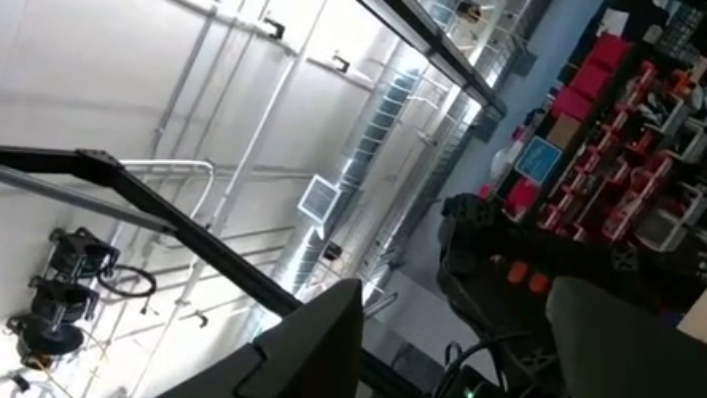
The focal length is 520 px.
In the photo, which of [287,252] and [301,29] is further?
[287,252]

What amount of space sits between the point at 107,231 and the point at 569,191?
2380 millimetres

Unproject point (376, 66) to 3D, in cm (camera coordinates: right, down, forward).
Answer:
(19.3, -105.3, 412.7)

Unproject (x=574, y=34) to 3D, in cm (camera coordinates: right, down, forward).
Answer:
(205.6, -153.7, 464.5)

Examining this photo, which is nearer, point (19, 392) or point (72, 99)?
point (72, 99)

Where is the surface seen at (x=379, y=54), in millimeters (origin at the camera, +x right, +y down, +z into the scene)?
(216, -1131, 4085)

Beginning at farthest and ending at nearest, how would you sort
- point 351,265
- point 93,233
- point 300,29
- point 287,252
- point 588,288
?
1. point 351,265
2. point 287,252
3. point 300,29
4. point 93,233
5. point 588,288

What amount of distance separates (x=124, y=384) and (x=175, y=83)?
82.17 inches

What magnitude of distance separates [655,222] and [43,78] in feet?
8.62

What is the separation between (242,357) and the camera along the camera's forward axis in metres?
0.07

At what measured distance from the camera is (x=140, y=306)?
3.33 metres

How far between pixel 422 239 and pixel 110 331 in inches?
122.31

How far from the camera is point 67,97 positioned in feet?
7.81

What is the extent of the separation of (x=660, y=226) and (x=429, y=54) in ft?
6.20

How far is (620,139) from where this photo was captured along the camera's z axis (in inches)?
83.62

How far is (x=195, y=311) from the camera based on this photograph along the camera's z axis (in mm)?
3802

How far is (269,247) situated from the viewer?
4.35 metres

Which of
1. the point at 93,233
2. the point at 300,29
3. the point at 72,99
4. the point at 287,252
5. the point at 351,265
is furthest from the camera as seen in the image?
the point at 351,265

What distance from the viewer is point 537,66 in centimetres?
481.0

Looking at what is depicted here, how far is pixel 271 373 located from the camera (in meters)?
0.07

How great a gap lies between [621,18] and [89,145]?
4.33 meters

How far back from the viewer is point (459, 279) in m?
0.60
